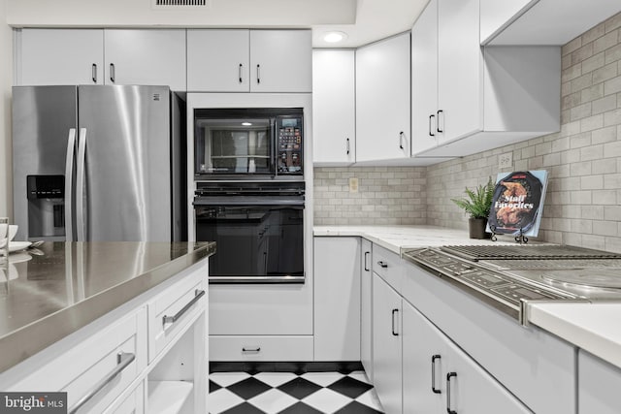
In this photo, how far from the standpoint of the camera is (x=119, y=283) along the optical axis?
68 centimetres

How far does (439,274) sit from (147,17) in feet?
7.85

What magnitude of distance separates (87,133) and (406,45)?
6.84 ft

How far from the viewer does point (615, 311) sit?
633mm

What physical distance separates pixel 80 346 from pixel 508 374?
0.79 m

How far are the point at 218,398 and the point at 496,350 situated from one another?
5.82ft

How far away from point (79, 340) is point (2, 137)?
8.07 ft

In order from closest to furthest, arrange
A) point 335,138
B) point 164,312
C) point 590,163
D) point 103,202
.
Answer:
1. point 164,312
2. point 590,163
3. point 103,202
4. point 335,138

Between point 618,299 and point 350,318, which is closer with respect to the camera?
point 618,299

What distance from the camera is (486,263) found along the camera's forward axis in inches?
45.1

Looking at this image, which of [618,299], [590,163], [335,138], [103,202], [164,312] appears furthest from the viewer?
[335,138]

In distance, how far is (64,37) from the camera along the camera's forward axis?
249 cm

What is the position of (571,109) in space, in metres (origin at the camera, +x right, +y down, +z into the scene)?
(1.03, -0.39, 1.52)

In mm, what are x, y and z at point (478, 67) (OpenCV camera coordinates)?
(695, -577, 1590)

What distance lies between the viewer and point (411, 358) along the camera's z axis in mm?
1477

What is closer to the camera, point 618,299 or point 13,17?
point 618,299

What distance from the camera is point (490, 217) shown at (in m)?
1.87

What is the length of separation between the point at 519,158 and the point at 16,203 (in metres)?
2.85

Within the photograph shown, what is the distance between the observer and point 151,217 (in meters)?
2.34

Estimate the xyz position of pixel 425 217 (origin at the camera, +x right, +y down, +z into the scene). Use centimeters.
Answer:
(93, 9, 313)

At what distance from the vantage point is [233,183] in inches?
99.0

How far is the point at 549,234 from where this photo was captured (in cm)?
168

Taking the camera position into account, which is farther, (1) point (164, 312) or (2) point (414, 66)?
(2) point (414, 66)
